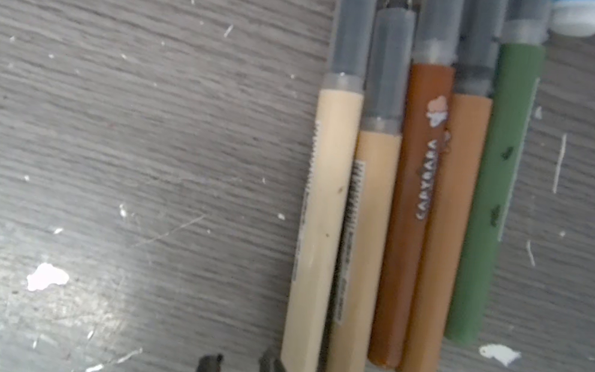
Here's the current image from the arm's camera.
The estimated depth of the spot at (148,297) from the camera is 11.4 cm.
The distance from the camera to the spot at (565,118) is 13.1 cm.
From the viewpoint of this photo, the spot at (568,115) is 13.1 cm away.
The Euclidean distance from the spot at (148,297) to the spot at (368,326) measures 6.2 cm.
